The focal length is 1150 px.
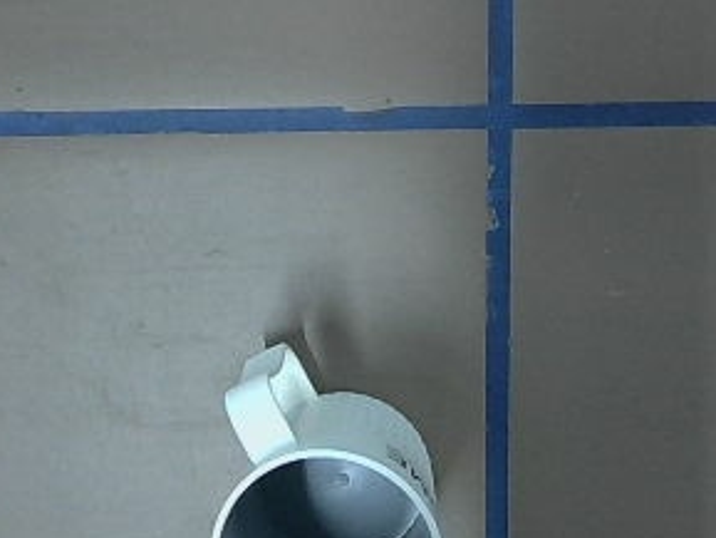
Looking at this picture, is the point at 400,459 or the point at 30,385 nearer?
the point at 400,459

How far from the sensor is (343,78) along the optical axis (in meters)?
0.463

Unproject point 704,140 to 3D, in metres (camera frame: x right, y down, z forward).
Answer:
(0.140, -0.052, 0.462)

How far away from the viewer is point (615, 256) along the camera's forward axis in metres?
0.471

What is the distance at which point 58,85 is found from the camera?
468 mm

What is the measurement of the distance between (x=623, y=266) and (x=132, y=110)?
21.1 cm

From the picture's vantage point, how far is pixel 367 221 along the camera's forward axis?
18.61 inches

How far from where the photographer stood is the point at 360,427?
43.4cm

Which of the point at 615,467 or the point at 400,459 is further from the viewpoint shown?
the point at 615,467

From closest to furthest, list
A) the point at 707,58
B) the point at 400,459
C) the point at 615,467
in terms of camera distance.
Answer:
1. the point at 400,459
2. the point at 707,58
3. the point at 615,467

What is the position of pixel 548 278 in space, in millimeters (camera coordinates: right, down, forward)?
(79, 4, 473)

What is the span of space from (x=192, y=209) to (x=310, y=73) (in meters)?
0.074

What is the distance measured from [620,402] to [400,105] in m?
0.155

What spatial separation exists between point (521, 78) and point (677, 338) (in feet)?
0.414

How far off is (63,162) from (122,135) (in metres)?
0.027

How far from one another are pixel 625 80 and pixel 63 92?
0.228 metres

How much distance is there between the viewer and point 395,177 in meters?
0.469

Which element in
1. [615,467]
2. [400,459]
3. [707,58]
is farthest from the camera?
[615,467]

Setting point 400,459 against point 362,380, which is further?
point 362,380

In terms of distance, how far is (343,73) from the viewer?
46.3 centimetres

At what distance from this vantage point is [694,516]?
0.488 metres

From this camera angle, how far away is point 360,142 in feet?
1.533

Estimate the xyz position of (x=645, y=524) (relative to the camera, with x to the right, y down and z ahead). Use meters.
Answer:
(0.123, 0.110, 0.490)
